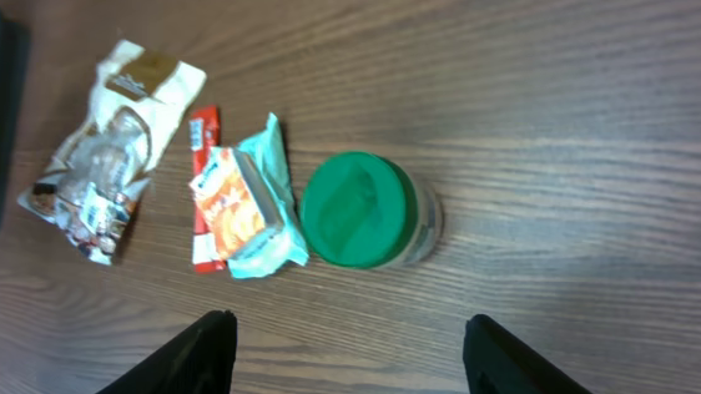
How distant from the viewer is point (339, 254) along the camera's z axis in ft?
0.733

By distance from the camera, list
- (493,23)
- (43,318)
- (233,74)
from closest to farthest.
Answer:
(493,23) → (233,74) → (43,318)

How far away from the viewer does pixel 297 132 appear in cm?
34.9

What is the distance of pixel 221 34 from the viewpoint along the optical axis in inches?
16.07

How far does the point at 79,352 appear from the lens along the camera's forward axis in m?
0.445

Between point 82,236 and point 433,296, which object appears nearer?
point 433,296

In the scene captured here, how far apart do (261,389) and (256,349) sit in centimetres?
3.1

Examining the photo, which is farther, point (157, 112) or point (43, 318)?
point (43, 318)

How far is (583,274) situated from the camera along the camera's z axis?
242 mm

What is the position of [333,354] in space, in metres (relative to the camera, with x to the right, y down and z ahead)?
(-0.013, 0.119, 0.309)

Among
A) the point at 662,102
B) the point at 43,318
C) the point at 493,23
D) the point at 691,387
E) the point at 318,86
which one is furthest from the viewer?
the point at 43,318

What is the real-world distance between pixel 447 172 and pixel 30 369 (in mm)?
532

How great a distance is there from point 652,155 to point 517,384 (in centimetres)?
23.0

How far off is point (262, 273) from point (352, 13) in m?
0.230

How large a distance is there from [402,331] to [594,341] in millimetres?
118

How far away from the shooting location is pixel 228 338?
94mm

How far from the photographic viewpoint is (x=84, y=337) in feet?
1.456

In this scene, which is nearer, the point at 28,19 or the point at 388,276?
the point at 388,276

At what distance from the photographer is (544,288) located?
251 millimetres

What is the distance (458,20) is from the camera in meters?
0.297

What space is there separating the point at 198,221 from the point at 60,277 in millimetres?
238

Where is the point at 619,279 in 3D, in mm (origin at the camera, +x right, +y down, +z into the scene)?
(156, 48, 233)

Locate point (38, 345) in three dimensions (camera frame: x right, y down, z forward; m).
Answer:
(-0.368, 0.176, 0.479)
